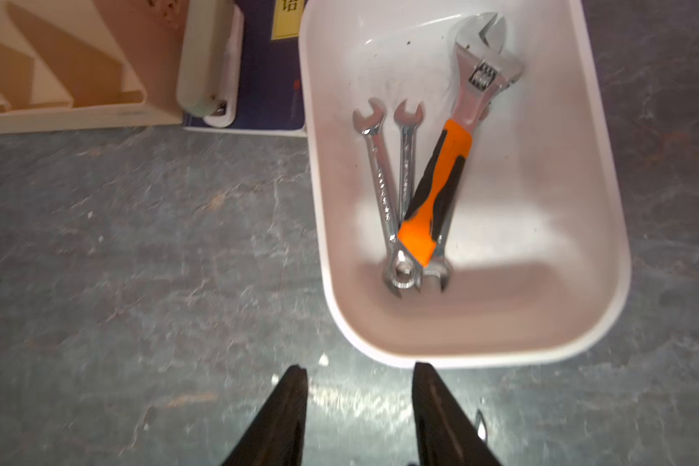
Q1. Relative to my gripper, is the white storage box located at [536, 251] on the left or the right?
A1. Right.

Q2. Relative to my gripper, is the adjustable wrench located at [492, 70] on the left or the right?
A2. Right.

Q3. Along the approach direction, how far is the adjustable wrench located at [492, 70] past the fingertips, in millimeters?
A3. 178 mm.

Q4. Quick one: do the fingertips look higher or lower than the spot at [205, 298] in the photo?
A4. Lower.

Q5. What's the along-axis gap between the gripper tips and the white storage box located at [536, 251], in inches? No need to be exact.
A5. 5 in.

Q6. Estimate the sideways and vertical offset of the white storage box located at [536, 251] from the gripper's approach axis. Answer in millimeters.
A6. 131 mm to the right, then 24 mm down.

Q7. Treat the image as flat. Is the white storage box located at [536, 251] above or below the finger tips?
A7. Above.

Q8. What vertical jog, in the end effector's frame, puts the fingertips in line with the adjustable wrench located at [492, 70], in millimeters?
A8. 87 mm up.

